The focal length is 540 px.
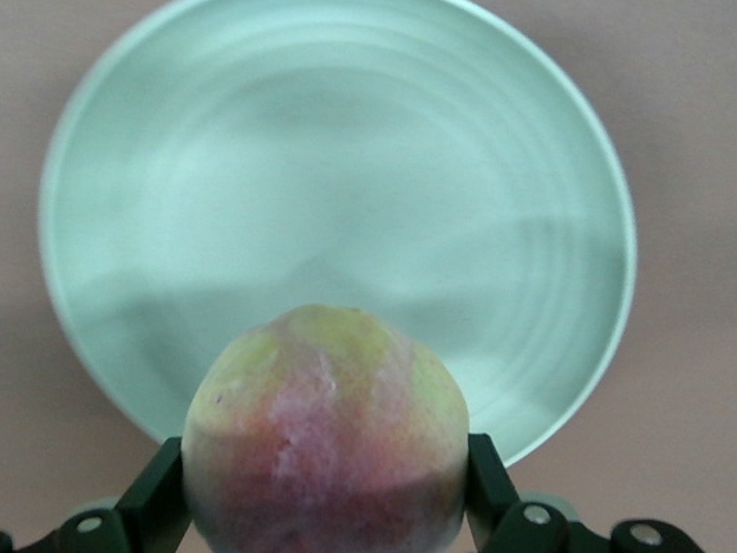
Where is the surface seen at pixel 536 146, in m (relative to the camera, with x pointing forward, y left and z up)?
(0.192, -0.061, 0.047)

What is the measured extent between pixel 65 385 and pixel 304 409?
0.201 m

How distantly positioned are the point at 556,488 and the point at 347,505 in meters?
0.194

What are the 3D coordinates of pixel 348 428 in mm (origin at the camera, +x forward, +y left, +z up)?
(120, 5, -34)

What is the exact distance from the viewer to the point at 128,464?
11.32 inches

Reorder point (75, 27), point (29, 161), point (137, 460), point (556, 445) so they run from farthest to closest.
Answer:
point (137, 460)
point (556, 445)
point (29, 161)
point (75, 27)

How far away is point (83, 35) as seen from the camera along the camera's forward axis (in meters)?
0.192

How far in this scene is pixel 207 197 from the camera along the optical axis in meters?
0.214

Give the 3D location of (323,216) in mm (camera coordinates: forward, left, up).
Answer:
(215, 18, 24)

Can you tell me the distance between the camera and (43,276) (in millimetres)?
240

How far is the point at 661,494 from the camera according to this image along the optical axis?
10.64 inches

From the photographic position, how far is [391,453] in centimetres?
12.1

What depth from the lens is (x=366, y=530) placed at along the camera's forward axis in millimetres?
118

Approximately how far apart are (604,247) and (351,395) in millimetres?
126

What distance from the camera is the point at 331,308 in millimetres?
148

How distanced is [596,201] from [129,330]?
19.8 centimetres

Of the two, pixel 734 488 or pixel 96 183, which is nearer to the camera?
pixel 96 183

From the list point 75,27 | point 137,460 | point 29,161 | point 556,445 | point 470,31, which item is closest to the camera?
point 470,31

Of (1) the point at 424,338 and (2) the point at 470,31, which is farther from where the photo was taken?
(1) the point at 424,338

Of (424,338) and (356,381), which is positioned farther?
(424,338)

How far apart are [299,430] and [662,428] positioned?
0.676 feet

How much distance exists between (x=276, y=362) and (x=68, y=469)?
23.2 cm

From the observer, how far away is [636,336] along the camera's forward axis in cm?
23.2
